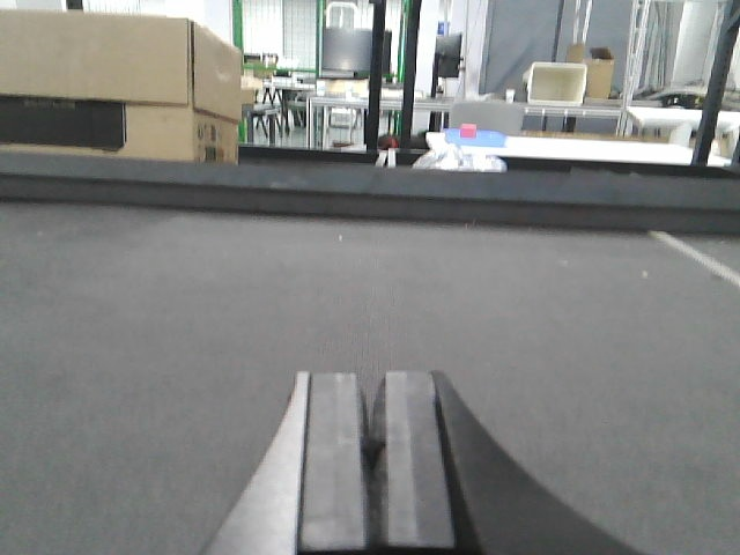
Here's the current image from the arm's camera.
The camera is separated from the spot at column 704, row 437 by 0.382 m.
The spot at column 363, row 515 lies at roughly 0.081 m from the camera.
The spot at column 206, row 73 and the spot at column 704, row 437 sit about 0.863 m from each other.
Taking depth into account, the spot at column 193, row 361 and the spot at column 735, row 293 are 0.591 m apart.
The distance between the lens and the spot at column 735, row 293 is 0.654 m.
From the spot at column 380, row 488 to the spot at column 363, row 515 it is 0.006 m.
